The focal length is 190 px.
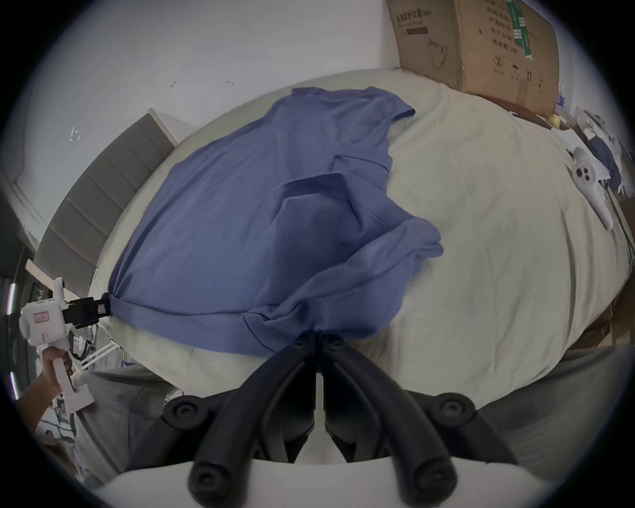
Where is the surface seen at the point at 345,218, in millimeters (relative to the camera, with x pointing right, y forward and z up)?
(22, 145, 29)

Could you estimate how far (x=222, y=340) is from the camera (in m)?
0.135

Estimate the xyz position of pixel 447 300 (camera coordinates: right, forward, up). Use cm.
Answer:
(8.5, 10.1, -3.0)

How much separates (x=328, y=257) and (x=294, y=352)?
7.4 centimetres

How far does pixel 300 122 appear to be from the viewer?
0.851ft

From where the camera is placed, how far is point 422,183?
0.495 ft

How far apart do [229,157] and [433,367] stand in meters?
0.388

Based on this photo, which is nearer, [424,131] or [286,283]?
[286,283]

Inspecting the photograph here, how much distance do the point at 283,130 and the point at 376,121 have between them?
5.77 inches

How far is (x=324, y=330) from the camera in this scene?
0.107m

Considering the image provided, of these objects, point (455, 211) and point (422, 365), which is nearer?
point (422, 365)

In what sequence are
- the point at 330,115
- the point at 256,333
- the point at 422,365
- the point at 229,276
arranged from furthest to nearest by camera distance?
the point at 330,115
the point at 229,276
the point at 256,333
the point at 422,365

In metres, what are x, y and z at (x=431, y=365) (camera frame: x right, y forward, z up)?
(0.069, 0.088, -0.068)

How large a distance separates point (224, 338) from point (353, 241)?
0.433ft

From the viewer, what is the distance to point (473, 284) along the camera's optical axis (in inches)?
3.91

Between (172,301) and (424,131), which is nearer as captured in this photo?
(172,301)

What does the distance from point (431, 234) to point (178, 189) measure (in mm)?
413

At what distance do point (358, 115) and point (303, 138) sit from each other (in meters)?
0.093

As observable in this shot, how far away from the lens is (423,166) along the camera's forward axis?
0.161m

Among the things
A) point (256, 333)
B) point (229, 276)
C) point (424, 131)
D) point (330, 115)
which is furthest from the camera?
point (330, 115)

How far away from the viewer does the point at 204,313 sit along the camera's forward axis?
0.153 meters

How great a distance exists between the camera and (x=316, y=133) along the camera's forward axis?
229 millimetres

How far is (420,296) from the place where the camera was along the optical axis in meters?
0.109
